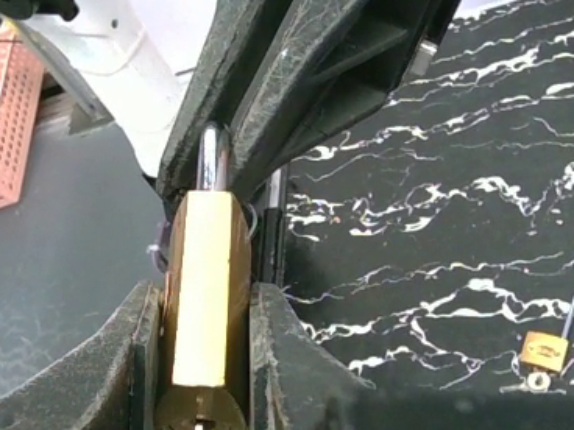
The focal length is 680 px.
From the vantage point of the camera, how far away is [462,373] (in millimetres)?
541

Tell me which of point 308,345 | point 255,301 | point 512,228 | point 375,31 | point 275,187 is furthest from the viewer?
point 275,187

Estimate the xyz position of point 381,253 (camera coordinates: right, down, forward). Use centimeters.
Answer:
(8.7, 3.6, 63.8)

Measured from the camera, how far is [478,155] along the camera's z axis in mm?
660

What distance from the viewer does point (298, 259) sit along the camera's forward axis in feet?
2.205

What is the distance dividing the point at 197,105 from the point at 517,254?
0.481 metres

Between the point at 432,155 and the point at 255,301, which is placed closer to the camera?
the point at 255,301

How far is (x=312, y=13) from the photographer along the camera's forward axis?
0.153m

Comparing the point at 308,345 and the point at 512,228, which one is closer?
the point at 308,345

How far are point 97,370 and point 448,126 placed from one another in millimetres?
642

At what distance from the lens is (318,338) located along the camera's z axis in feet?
2.000

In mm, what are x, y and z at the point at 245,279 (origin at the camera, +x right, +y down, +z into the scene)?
(-8, 12, 129)

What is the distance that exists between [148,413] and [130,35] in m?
0.422

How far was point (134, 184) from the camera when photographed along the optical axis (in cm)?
84.7

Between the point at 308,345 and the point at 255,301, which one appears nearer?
the point at 308,345

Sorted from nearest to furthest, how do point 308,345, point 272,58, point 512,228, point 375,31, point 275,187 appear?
point 308,345
point 272,58
point 375,31
point 512,228
point 275,187

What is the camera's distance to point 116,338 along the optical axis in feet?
0.343

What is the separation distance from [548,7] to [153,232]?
19.66 inches

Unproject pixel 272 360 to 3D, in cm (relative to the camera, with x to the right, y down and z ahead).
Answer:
(-0.2, 2.1, 9.6)

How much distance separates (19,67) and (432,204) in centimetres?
68.3

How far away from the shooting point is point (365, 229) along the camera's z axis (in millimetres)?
661

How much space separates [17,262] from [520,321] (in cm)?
61.2

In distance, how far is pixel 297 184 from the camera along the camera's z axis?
28.83 inches
